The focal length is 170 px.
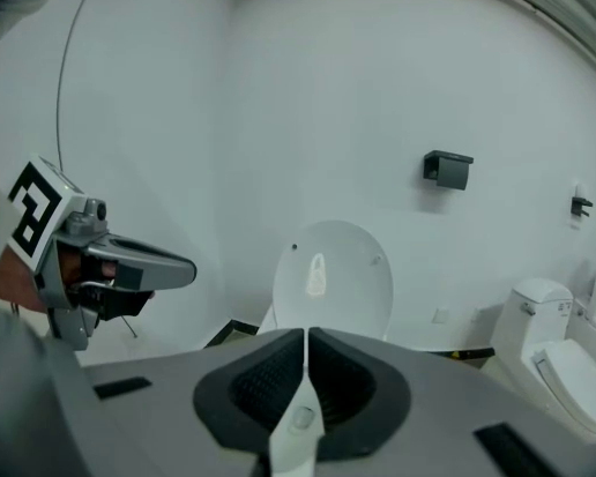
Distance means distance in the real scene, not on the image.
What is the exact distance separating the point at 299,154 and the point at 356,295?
623 mm

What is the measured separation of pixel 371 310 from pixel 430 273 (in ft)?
1.543

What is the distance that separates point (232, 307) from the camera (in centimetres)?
105.7

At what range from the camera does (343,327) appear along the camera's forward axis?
0.472 meters

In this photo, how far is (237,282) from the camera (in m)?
0.993

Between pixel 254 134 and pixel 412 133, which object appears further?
pixel 254 134

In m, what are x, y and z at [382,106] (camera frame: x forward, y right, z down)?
(0.585, 0.351, -0.559)

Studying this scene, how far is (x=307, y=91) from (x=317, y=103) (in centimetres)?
7.7

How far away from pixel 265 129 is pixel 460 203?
95.1 cm

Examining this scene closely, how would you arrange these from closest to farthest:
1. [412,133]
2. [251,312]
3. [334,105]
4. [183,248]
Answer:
1. [412,133]
2. [334,105]
3. [183,248]
4. [251,312]

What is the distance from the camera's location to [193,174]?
74.0 centimetres

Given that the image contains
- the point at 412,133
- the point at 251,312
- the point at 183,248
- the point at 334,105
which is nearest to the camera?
the point at 412,133

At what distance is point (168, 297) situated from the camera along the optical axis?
2.152 ft

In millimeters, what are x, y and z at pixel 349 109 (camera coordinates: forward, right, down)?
(627, 214, -555)

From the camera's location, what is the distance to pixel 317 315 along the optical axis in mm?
508

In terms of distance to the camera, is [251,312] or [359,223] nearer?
[359,223]

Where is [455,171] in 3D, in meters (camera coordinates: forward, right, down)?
(0.480, 0.578, -0.251)

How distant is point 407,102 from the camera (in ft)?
1.796

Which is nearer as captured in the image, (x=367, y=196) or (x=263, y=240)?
(x=367, y=196)

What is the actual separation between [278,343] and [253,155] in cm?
87.6

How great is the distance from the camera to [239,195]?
0.866 metres

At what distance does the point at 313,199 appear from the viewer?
764 mm

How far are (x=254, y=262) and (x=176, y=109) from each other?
0.826m
